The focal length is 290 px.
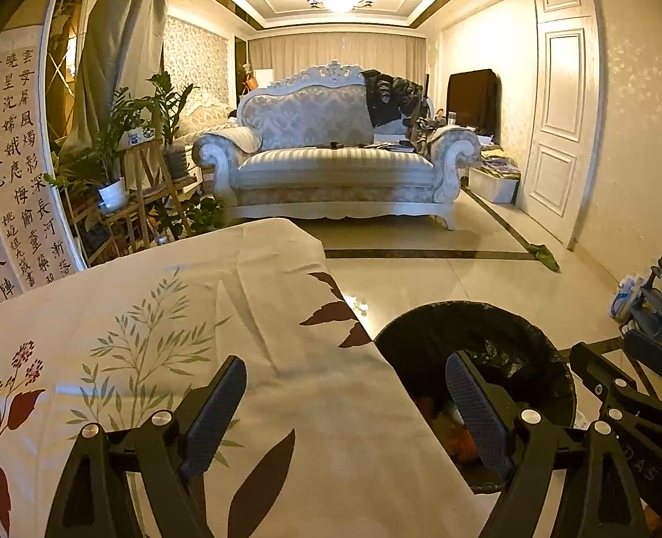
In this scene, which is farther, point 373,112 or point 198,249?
point 373,112

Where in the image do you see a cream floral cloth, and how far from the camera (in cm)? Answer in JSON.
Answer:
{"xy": [193, 343], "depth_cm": 24.1}

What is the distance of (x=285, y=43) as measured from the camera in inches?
175.58

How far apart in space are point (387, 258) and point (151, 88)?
166.6cm

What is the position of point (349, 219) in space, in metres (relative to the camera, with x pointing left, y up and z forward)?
(-0.127, 0.349, 2.004)

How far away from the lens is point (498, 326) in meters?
0.350

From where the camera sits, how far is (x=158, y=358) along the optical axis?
0.732 feet

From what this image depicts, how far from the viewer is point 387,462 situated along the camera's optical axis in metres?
0.146

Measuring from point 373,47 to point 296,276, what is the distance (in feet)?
20.360

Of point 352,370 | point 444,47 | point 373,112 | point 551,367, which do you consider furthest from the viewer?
point 444,47

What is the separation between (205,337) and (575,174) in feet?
8.076

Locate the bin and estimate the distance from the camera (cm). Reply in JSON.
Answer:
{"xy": [523, 338], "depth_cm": 32.4}

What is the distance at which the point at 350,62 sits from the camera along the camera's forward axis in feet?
15.268

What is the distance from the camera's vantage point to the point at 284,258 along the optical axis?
0.355m

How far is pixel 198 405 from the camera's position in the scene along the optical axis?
0.250ft

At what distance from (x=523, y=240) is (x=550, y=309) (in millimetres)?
817

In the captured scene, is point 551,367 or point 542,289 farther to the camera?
point 542,289

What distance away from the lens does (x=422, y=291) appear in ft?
4.405

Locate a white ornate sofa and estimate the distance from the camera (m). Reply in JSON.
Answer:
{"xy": [337, 167], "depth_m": 1.670}

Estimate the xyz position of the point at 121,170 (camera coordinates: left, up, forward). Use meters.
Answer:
(1.108, 0.533, 1.137)
